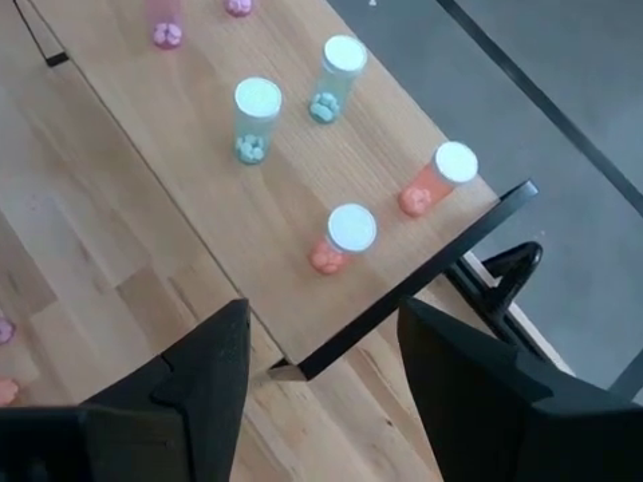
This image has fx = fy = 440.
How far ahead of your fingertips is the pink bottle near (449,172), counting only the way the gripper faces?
It's 153 millimeters.
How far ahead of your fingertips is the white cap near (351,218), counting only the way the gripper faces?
It's 125 millimeters.
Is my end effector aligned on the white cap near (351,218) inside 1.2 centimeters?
nope
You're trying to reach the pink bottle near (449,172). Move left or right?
It's right for the pink bottle near (449,172).
